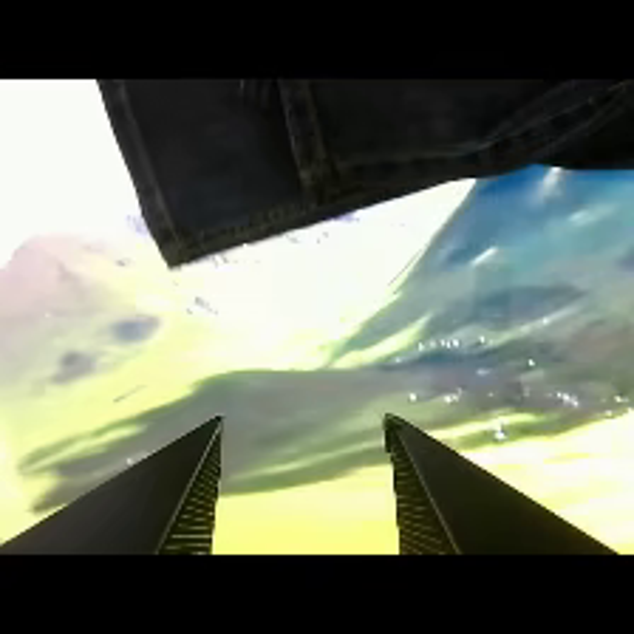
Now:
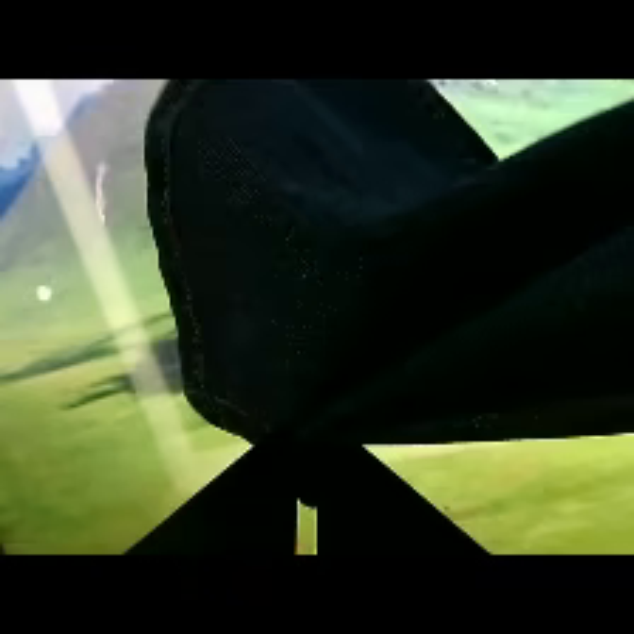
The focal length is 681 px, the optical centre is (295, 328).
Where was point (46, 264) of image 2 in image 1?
out of view
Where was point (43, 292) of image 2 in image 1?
out of view
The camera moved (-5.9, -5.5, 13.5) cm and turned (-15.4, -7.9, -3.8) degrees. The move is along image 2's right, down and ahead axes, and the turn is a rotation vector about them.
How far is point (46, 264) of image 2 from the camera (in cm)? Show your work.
Same point in image 1: out of view, so can't triangulate
Depth ≈ 45.4 cm
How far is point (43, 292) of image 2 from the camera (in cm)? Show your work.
Same point in image 1: out of view, so can't triangulate
Depth ≈ 46.3 cm
